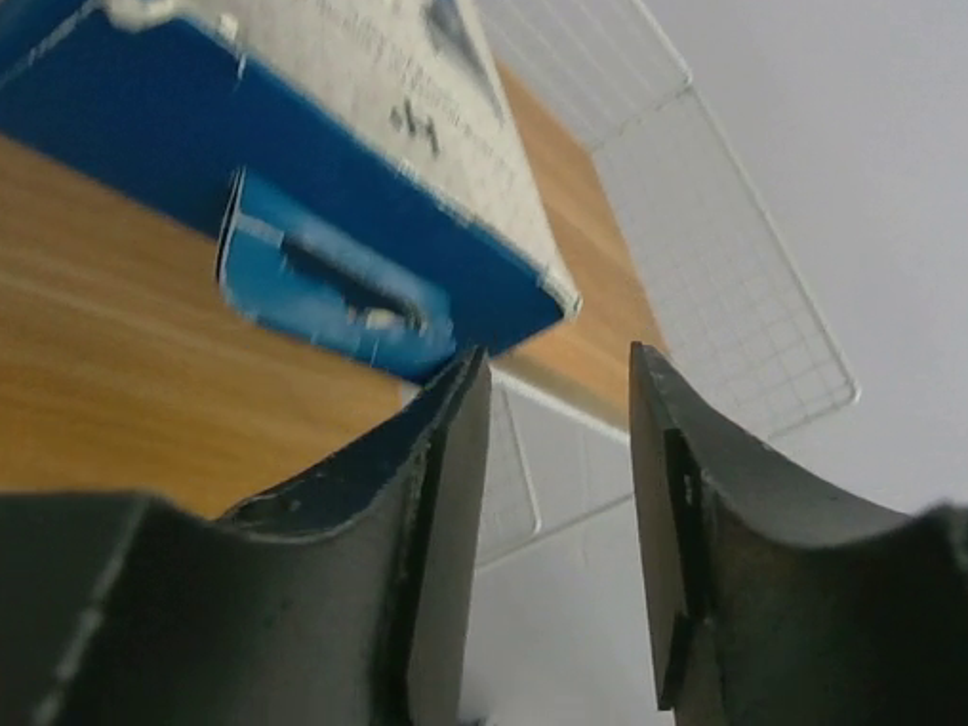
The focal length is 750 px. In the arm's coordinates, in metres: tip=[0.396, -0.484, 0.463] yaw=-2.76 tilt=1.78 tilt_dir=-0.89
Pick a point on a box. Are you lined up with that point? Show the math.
Box: pixel (231, 25)
Spot straight below the gripper: (9, 691)
Offset right in the picture ≈ -0.080 m (measured in the arm's xy plane; from this camera angle, the point appears right of the landing spot)
Offset up in the picture ≈ -0.021 m (measured in the arm's xy plane; from this camera angle, the point appears above the landing spot)
Picture right, in the arm's axes = (cos(yaw), sin(yaw)) = (cos(-2.76), sin(-2.76)) = (-0.928, -0.372)
Picture up, in the arm's axes = (-sin(yaw), cos(yaw)) = (0.372, -0.928)
Move = offset right · picture right + offset up · picture up = -0.080 · (-0.928, -0.372) + (-0.021) · (0.372, -0.928) = (0.066, 0.049) m
Target = tip + move = (0.396, -0.484) + (0.066, 0.049) = (0.462, -0.435) m
Length of the move = √(0.066² + 0.049²) = 0.082 m
Lined up (within 0.02 m)? 0.082 ≥ 0.02, so no
